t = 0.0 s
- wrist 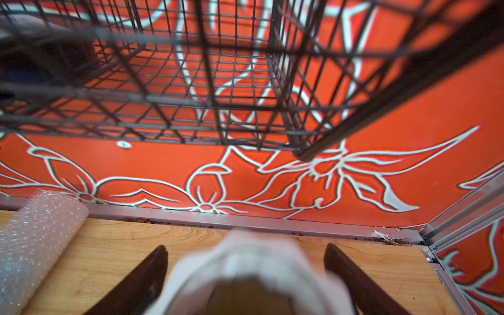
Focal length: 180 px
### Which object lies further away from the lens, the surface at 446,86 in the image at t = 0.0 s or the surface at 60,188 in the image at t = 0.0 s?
The surface at 60,188 in the image at t = 0.0 s

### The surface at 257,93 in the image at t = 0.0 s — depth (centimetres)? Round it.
22 centimetres

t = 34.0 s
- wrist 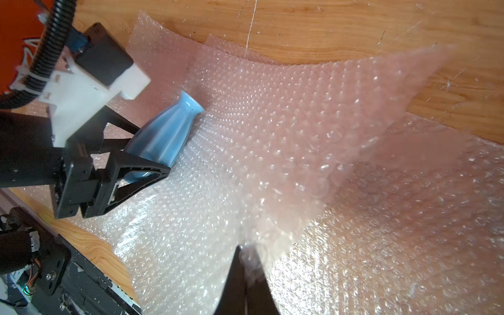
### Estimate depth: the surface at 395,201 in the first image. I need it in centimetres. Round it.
32 centimetres

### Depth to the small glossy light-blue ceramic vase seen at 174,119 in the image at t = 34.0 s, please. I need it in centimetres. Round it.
23 centimetres

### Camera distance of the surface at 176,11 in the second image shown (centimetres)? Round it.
31 centimetres

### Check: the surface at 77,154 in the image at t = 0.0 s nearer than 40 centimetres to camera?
Yes

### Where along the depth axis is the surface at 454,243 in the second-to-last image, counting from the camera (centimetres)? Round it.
33 centimetres

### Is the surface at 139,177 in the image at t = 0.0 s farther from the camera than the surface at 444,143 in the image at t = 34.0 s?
Yes

